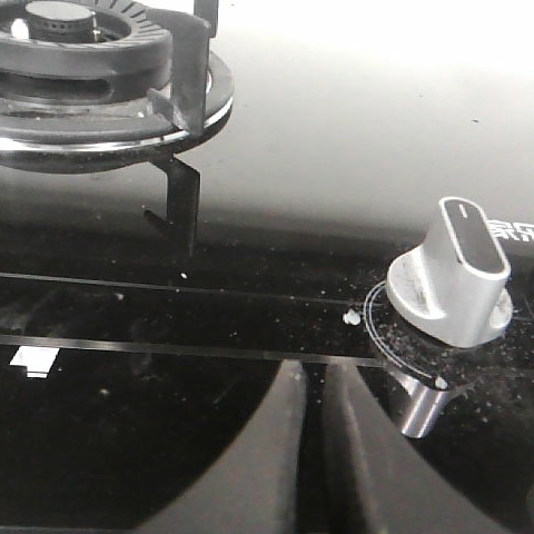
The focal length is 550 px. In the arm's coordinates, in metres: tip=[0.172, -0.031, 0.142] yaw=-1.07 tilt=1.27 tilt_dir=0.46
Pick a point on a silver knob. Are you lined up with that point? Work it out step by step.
Silver knob: pixel (445, 284)
Going straight down, the gripper lands at: (291, 486)
Offset right in the image ≈ 0.042 m
Offset up in the image ≈ 0.057 m
Image right, in the arm's axes = (cos(yaw), sin(yaw)) = (cos(-1.07), sin(-1.07)) = (0.480, -0.877)
Image up, in the arm's axes = (-sin(yaw), cos(yaw)) = (0.877, 0.480)
Move = offset right · image right + offset up · image up = 0.042 · (0.480, -0.877) + 0.057 · (0.877, 0.480) = (0.070, -0.009) m
New position = tip + move = (0.172, -0.031) + (0.070, -0.009) = (0.242, -0.040) m
Distance to move = √(0.070² + (-0.009)²) = 0.071 m
Lined up (within 0.02 m)? 0.071 ≥ 0.02, so no
